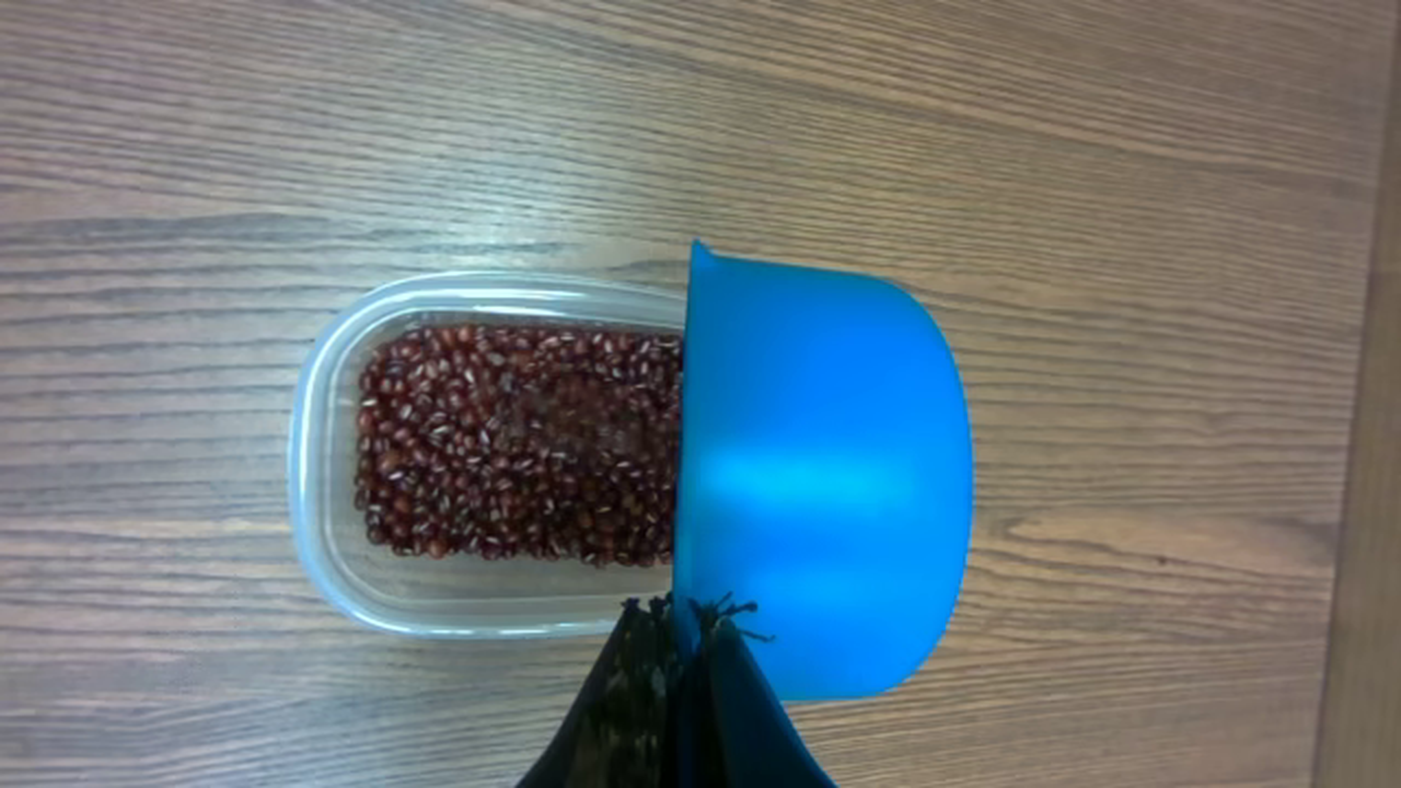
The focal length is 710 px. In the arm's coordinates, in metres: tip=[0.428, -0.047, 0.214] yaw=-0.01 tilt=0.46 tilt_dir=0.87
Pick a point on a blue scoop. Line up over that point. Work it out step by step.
Blue scoop: pixel (824, 511)
Going straight down, the gripper lands at: (549, 445)
Offset right in the picture ≈ 0.020 m
Offset up in the picture ≈ 0.017 m (as if seen from straight overhead; perspective puts the point's pixel below the landing spot)
Picture right, in the arm's axes = (cos(yaw), sin(yaw)) = (cos(-0.01), sin(-0.01)) = (1.000, -0.010)
Picture up, in the arm's axes = (-sin(yaw), cos(yaw)) = (0.010, 1.000)
Move = offset right · picture right + offset up · picture up = 0.020 · (1.000, -0.010) + 0.017 · (0.010, 1.000) = (0.020, 0.017) m
Target = tip + move = (0.428, -0.047) + (0.020, 0.017) = (0.448, -0.030) m
Distance to move = √(0.020² + 0.017²) = 0.026 m
Lined up to begin with (within 0.02 m)? 0.026 ≥ 0.02, so no
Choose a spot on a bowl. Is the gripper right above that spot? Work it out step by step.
Bowl: pixel (460, 598)
Going straight down, the gripper lands at: (549, 445)
Offset right in the picture ≈ -0.033 m
Offset up in the picture ≈ -0.053 m
Picture right, in the arm's axes = (cos(yaw), sin(yaw)) = (cos(-0.01), sin(-0.01)) = (1.000, -0.010)
Picture up, in the arm's axes = (-sin(yaw), cos(yaw)) = (0.010, 1.000)
Move = offset right · picture right + offset up · picture up = -0.033 · (1.000, -0.010) + (-0.053) · (0.010, 1.000) = (-0.034, -0.053) m
Target = tip + move = (0.428, -0.047) + (-0.034, -0.053) = (0.394, -0.100) m
Distance to move = √((-0.034)² + (-0.053)²) = 0.063 m
Lined up (within 0.02 m)? 0.063 ≥ 0.02, so no
